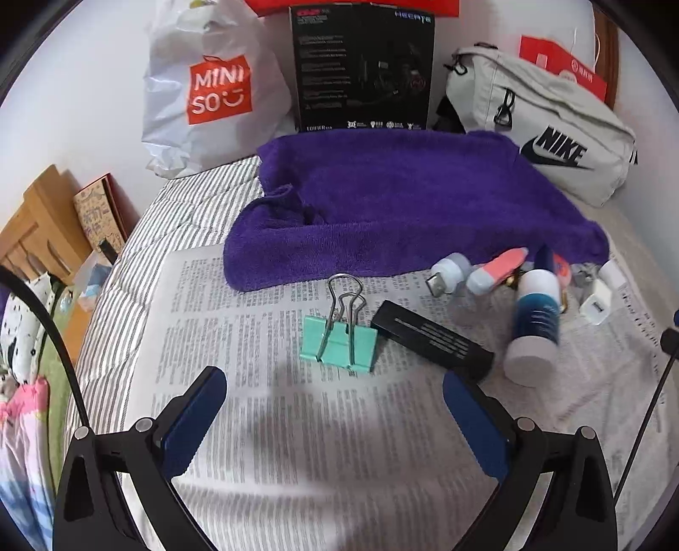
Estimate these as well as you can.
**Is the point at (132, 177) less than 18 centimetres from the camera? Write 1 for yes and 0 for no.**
0

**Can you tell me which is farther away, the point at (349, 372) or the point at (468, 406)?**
The point at (349, 372).

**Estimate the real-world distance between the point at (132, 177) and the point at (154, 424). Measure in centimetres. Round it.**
Roughly 66 centimetres.

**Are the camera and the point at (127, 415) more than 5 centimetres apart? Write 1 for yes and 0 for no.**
1

